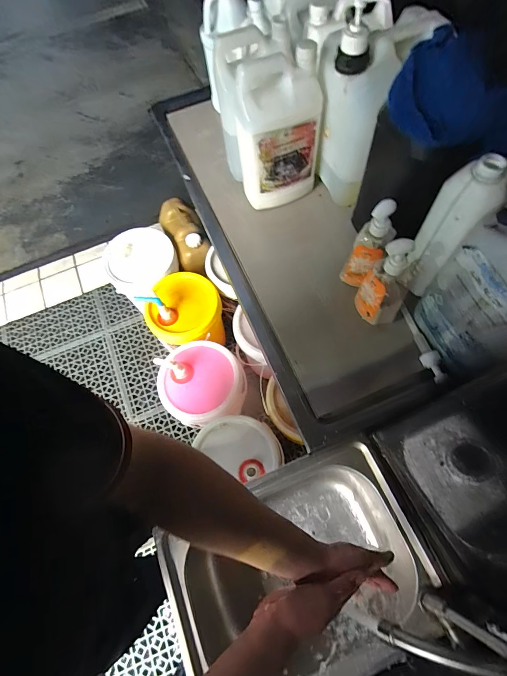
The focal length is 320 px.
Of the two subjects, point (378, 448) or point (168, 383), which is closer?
point (378, 448)

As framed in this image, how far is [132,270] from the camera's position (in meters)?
1.435

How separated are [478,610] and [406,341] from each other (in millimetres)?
468

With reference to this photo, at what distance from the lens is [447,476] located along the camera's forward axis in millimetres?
765

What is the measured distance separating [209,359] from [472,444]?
2.696 feet

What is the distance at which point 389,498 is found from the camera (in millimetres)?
611

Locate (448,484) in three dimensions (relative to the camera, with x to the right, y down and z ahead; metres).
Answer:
(0.472, 0.356, 0.759)

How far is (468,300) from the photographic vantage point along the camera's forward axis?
1.701ft

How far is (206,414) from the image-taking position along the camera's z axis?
3.609 feet

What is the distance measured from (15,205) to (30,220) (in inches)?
11.11

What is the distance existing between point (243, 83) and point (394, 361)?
2.066 feet

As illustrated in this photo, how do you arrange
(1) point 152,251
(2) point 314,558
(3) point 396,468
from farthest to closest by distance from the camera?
(1) point 152,251 > (3) point 396,468 > (2) point 314,558

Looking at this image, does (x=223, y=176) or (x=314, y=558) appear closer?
(x=314, y=558)

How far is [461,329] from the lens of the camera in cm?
55.6

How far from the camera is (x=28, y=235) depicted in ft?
6.765

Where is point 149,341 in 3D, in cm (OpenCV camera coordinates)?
(-51.5, 2.2, 161.8)

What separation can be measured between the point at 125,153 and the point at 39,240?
32.15 inches

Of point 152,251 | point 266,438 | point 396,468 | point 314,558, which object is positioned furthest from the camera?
point 152,251

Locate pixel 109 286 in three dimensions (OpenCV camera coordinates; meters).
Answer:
(-0.772, -0.269, 1.764)

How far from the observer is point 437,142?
0.497 metres

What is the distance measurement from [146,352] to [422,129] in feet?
4.617

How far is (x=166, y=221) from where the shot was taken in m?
1.490
